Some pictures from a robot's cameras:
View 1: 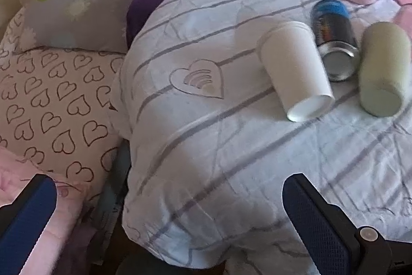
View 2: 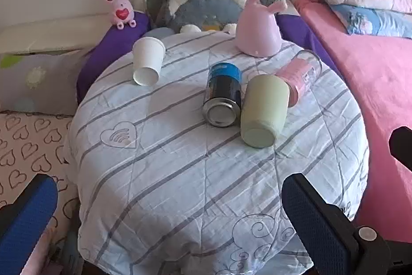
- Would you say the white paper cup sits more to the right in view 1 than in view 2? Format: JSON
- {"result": "yes"}
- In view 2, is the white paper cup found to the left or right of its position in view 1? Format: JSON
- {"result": "left"}
